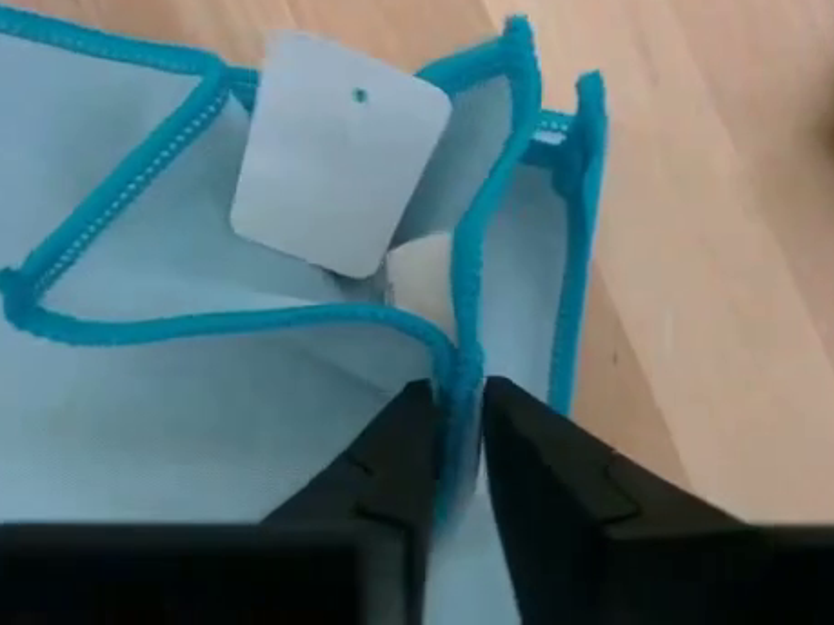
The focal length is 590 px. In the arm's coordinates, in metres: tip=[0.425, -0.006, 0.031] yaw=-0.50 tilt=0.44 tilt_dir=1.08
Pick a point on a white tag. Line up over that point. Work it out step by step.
White tag: pixel (338, 149)
Spot straight below the gripper: (454, 400)
Offset right in the picture: about -0.023 m
Offset up in the picture: about 0.050 m
Picture right, in the arm's axes = (cos(yaw), sin(yaw)) = (cos(-0.50), sin(-0.50)) = (0.878, -0.479)
Picture up, in the arm's axes = (-sin(yaw), cos(yaw)) = (0.479, 0.878)
Move = offset right * picture right + offset up * picture up = -0.023 * (0.878, -0.479) + 0.050 * (0.479, 0.878) = (0.004, 0.055) m
New position = tip + move = (0.425, -0.006) + (0.004, 0.055) = (0.429, 0.049) m
Distance to move = sqrt(0.004^2 + 0.055^2) = 0.055 m
Lined up before moving (within 0.02 m)? 0.055 >= 0.02, so no
